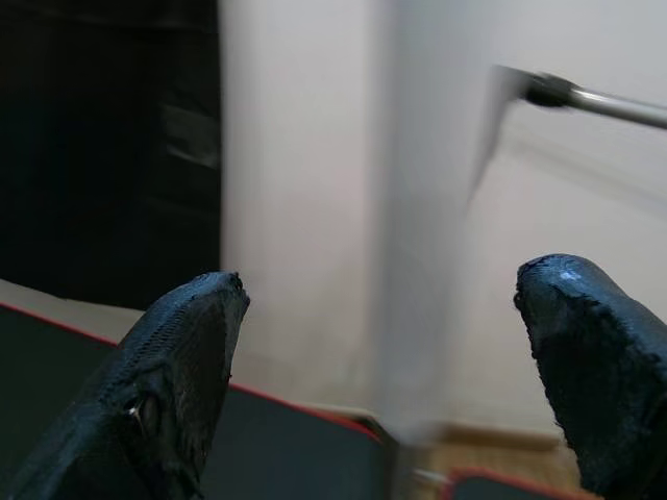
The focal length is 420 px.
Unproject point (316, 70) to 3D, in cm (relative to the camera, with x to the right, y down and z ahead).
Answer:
(-2.1, -19.0, 46.4)

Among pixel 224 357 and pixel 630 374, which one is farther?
pixel 224 357

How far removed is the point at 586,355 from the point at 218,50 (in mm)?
454

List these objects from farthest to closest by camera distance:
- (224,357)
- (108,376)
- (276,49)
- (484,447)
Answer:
1. (484,447)
2. (276,49)
3. (224,357)
4. (108,376)

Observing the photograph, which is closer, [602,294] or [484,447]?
[602,294]

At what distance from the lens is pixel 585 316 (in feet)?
0.244

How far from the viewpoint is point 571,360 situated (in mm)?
78

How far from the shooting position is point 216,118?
455 mm

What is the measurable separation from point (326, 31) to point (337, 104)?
3.02 inches

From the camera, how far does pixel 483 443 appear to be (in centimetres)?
82.9

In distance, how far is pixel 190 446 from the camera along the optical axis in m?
0.071

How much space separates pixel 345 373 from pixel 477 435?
30.5 centimetres

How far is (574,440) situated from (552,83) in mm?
340

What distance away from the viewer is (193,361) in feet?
0.239

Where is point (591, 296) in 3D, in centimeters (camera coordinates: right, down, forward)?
(4.5, 0.9, 7.4)

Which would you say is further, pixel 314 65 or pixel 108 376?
pixel 314 65

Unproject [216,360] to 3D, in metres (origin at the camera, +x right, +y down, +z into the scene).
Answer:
(-0.024, 0.023, 0.083)

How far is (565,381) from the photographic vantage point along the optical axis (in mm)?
81

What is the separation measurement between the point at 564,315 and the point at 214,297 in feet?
0.224

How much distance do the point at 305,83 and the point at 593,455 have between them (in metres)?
0.461

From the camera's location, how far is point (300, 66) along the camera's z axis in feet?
1.514

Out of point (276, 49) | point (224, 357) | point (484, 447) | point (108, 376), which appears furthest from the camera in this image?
point (484, 447)

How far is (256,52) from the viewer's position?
0.451 meters
